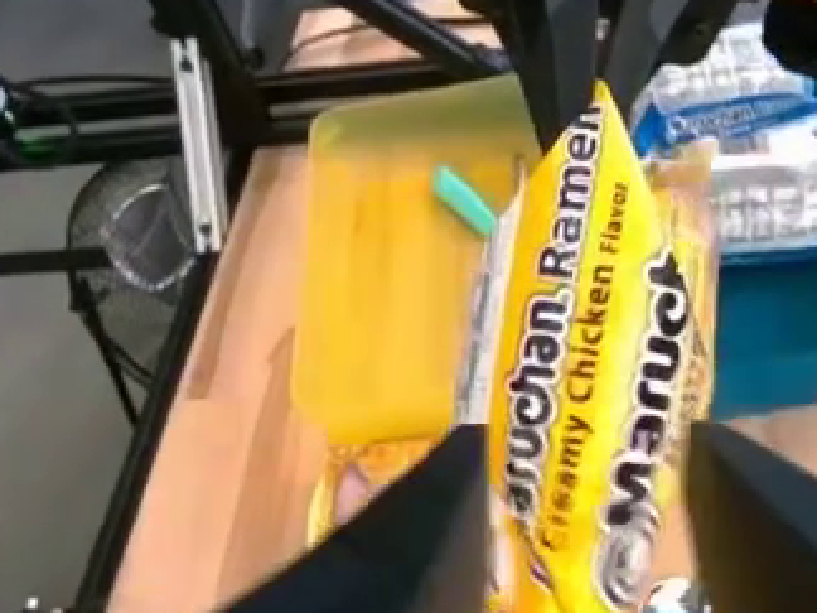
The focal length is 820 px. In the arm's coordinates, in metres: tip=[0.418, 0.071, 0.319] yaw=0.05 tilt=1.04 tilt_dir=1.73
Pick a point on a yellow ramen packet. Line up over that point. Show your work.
Yellow ramen packet: at (601, 334)
Where the gripper would land: (622, 528)
Offset right in the picture ≈ 0.001 m
Offset up in the picture ≈ 0.030 m
Picture right, in the arm's axes = (cos(yaw), sin(yaw)) = (cos(0.05), sin(0.05)) = (0.999, 0.050)
Picture up, in the arm's axes = (-sin(yaw), cos(yaw)) = (-0.050, 0.999)
Move = offset right * picture right + offset up * picture up = 0.001 * (0.999, 0.050) + 0.030 * (-0.050, 0.999) = (-0.001, 0.030) m
New position = tip + move = (0.418, 0.071) + (-0.001, 0.030) = (0.417, 0.101) m
Distance to move = sqrt((-0.001)^2 + 0.030^2) = 0.030 m
Already lined up (within 0.02 m)? 0.030 >= 0.02, so no
